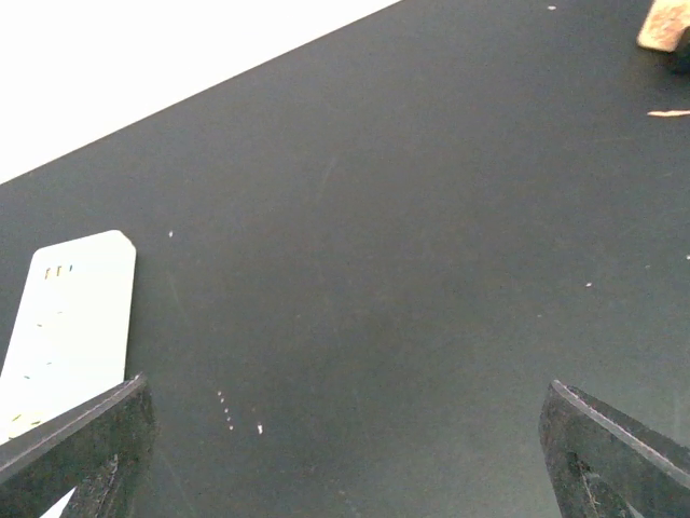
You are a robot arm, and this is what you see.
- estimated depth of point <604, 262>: 31.9 cm
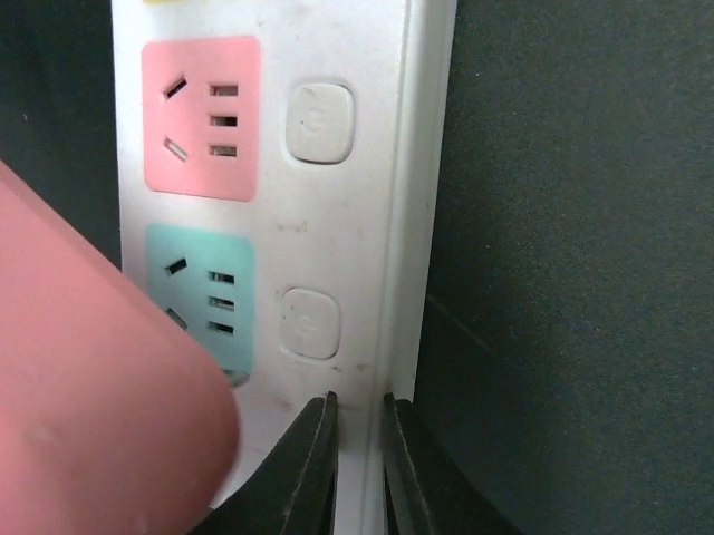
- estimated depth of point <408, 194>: 8.2 cm
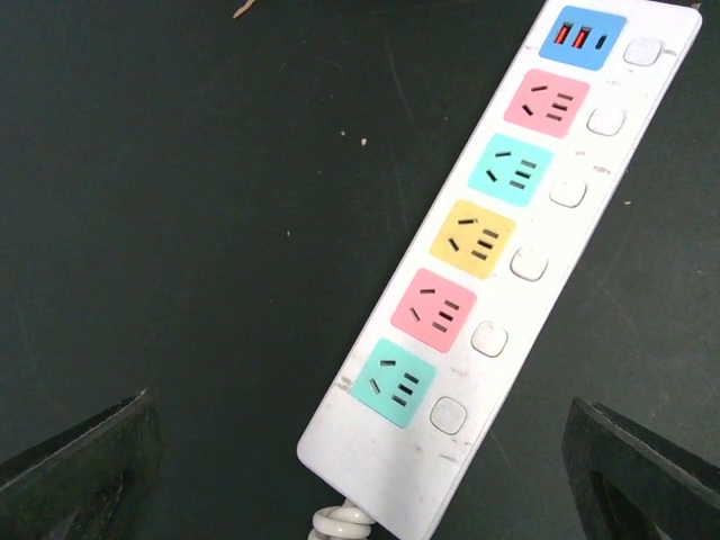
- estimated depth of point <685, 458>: 6.8 cm
